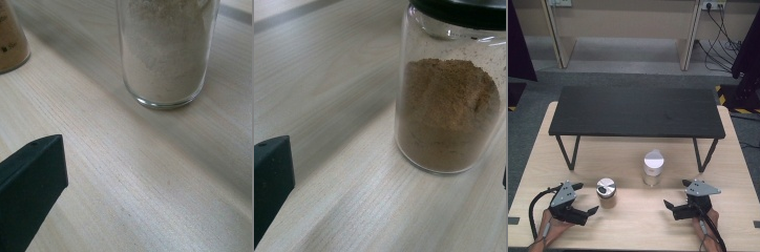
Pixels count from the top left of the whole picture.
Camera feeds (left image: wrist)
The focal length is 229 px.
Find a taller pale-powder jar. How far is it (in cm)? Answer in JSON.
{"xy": [166, 52], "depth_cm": 14.4}
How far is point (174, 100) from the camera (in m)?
0.170
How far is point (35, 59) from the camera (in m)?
0.217
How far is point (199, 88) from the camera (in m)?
0.178
